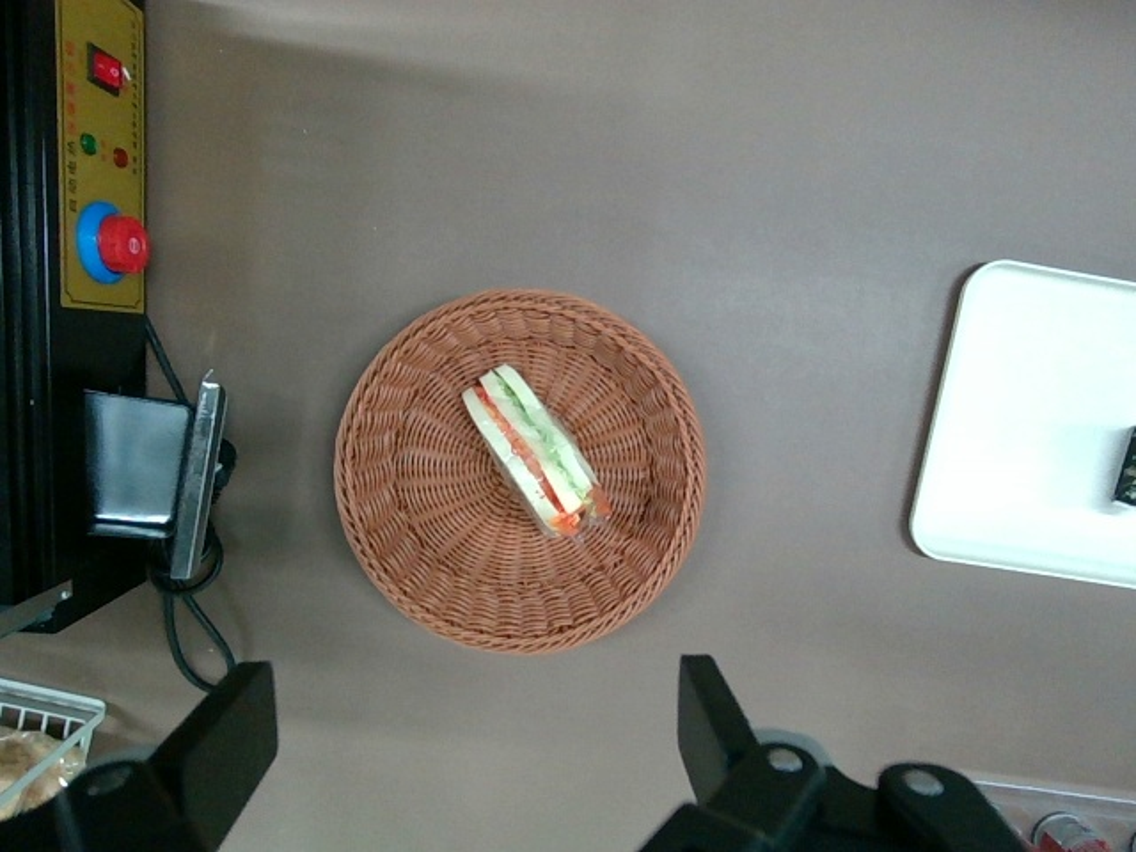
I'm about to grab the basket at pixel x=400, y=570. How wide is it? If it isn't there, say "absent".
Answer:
I'd say 290 millimeters.
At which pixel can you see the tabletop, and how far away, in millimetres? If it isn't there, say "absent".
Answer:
x=801, y=160, 570 millimeters
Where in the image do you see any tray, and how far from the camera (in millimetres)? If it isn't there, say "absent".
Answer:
x=1039, y=410, 598 millimeters
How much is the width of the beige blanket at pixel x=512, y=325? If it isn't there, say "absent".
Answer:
absent
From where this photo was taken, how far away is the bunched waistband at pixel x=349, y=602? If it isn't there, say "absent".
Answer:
absent
